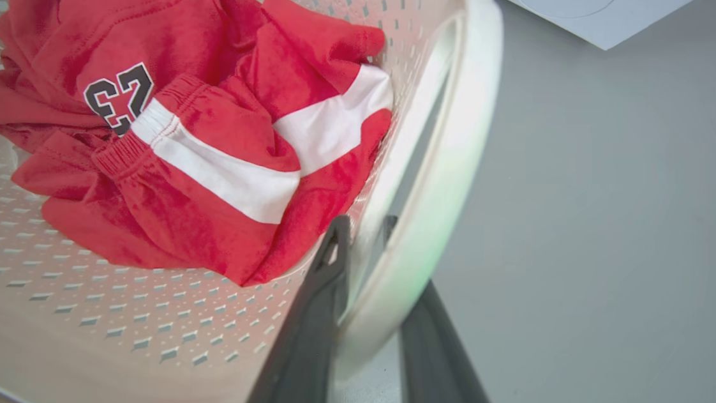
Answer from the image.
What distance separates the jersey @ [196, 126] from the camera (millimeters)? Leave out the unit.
169

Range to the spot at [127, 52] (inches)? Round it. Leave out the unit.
7

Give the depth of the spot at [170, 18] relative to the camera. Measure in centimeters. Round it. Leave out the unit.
19

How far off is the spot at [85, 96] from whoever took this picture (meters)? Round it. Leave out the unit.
0.17

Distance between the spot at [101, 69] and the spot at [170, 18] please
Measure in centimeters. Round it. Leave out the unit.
5

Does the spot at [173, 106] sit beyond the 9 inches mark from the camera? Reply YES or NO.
NO

